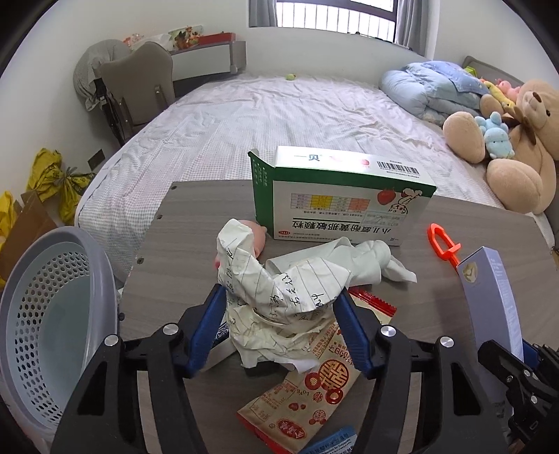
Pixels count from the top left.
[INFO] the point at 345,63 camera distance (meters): 1.15
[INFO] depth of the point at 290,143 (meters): 0.49
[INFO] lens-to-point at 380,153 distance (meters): 0.49
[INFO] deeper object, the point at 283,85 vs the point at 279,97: point at 283,85
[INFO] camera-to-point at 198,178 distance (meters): 0.40
